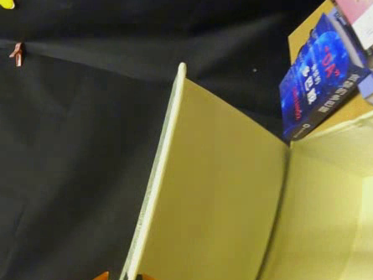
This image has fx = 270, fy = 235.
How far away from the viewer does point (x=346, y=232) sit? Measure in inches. 11.9 in
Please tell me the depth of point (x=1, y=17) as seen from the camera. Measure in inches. 31.9 in
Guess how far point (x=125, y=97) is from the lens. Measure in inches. 40.6 in
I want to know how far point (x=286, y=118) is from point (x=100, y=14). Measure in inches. 27.5 in
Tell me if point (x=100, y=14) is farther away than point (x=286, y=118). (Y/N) Y
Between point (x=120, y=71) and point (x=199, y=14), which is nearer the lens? point (x=199, y=14)
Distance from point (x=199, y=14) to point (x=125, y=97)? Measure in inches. 18.1 in
